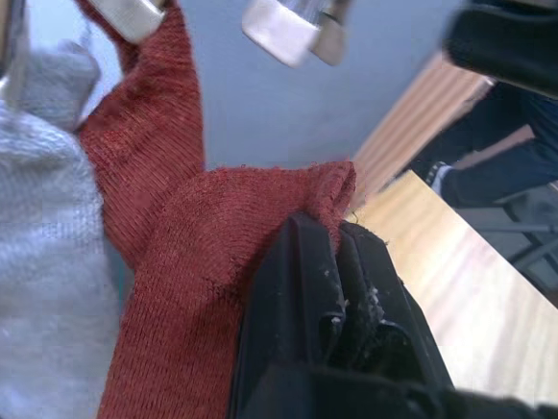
> Could you check which is nearer to the camera, the spot at pixel <298, 371> or the soft light grey sock at <34, 256>?
The spot at pixel <298, 371>.
> How much is the distance from the spot at pixel <145, 376> to the soft light grey sock at <34, 256>?
44 millimetres.
> Estimate the distance from the camera to the spot at pixel <234, 286>.
96 millimetres.
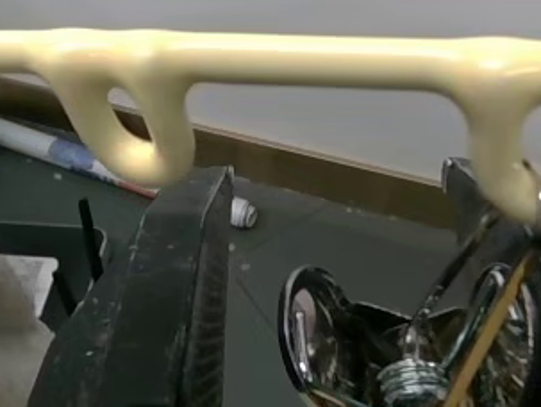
> Could you check which is nearer to the camera, the spot at pixel <413, 63> or the small silver spring clip at <420, 391>?
The spot at pixel <413, 63>.
> How much is the distance from the spot at pixel <454, 402> to the small silver spring clip at <420, 391>?
5 millimetres.
> Estimate the distance from the camera to the spot at pixel <454, 402>.
77 millimetres.
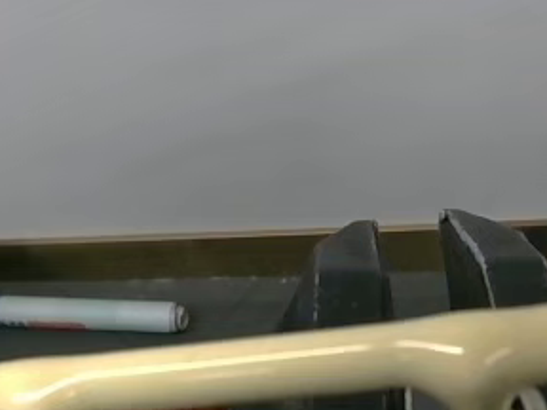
> How much is the distance from the spot at pixel <365, 264> to the bottom bar at <211, 367>?
24 millimetres.
> Estimate the distance from the camera to the bottom bar at <211, 367>.
64 millimetres.
